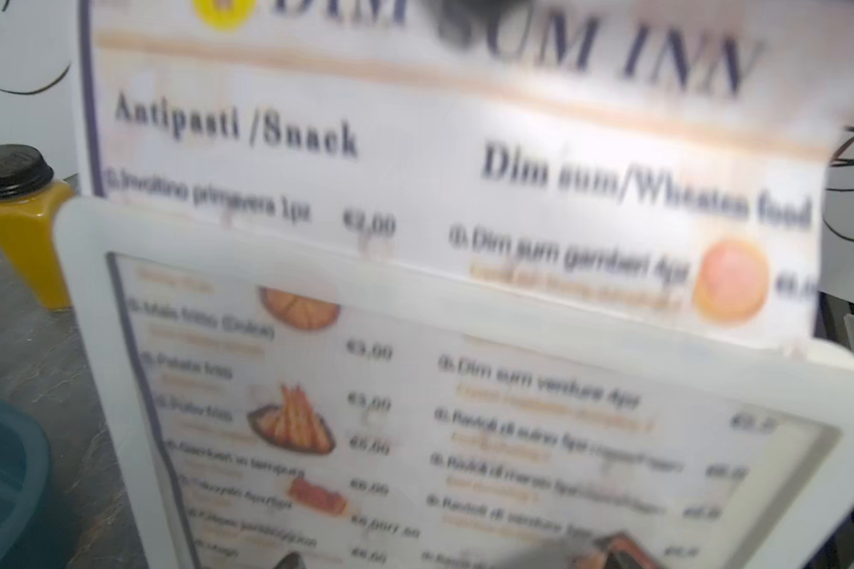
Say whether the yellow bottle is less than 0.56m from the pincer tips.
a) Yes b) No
a
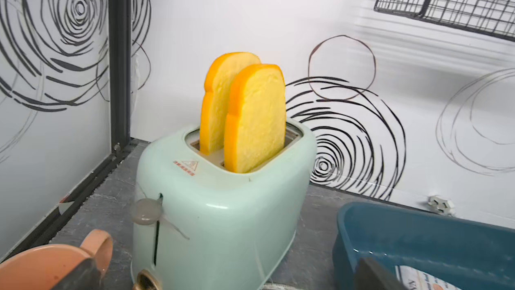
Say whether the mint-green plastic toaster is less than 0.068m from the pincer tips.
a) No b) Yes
a
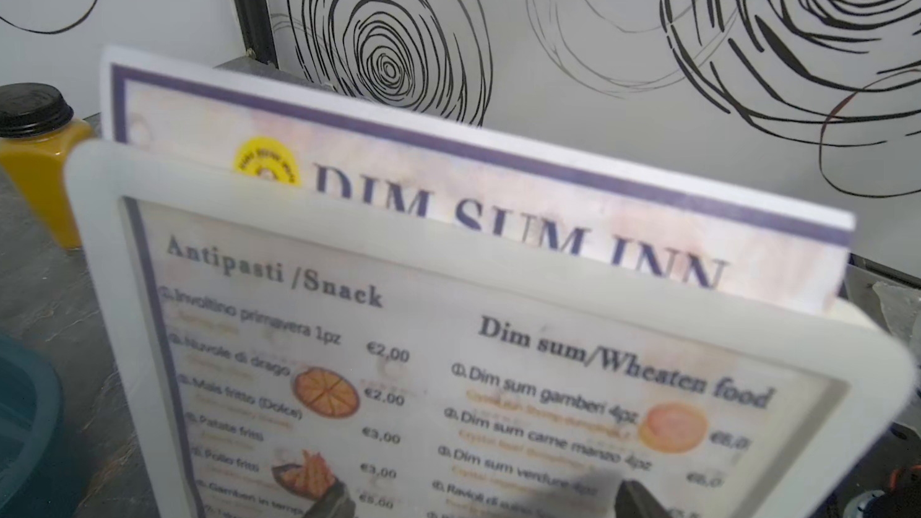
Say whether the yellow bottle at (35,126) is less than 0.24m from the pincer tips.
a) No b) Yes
a
